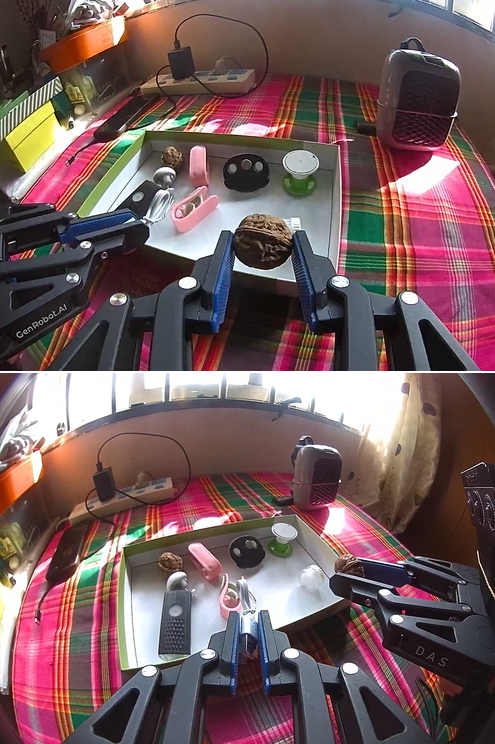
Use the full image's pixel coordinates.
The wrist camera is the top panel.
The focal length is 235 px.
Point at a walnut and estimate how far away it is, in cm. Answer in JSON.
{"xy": [262, 240], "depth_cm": 10.8}
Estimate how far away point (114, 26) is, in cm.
40.1
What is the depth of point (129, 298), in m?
0.07
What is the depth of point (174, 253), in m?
0.15
